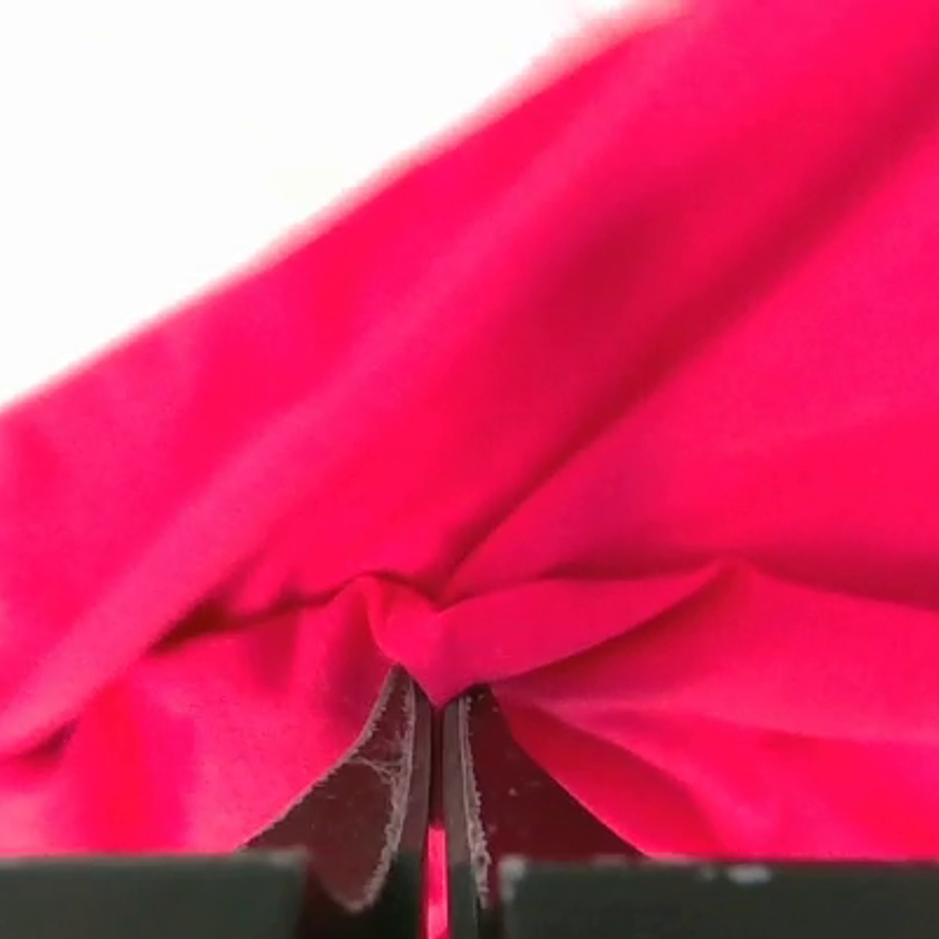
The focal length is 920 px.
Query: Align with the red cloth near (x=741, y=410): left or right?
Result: right
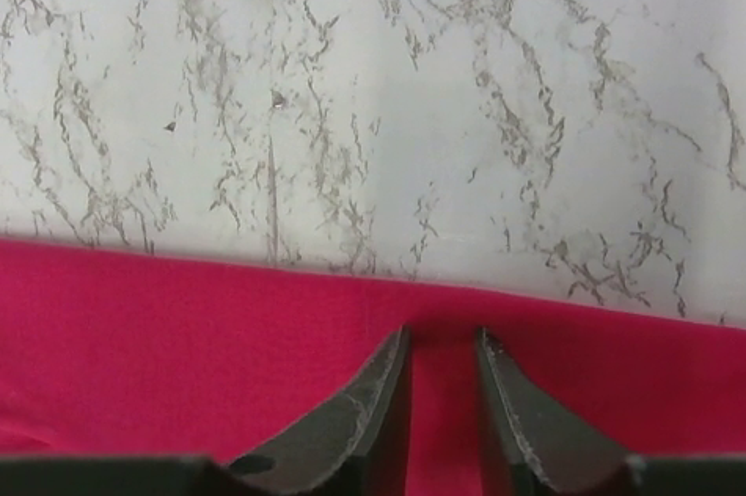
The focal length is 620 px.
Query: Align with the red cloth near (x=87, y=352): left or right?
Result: left
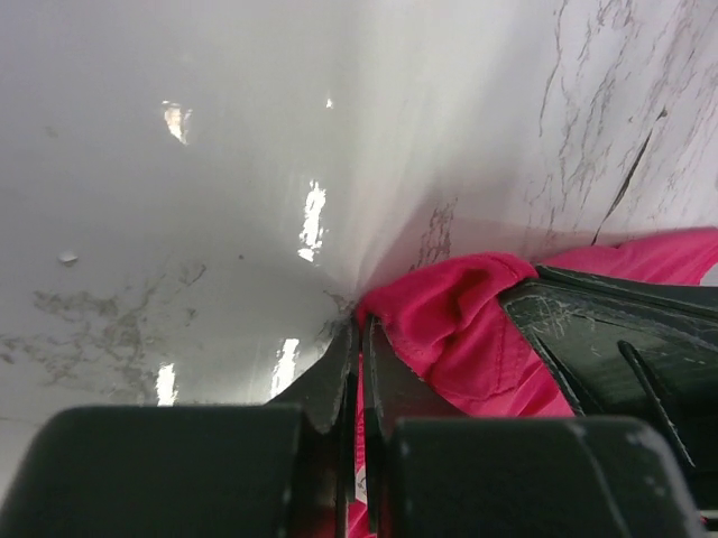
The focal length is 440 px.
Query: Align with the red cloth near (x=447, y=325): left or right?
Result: right
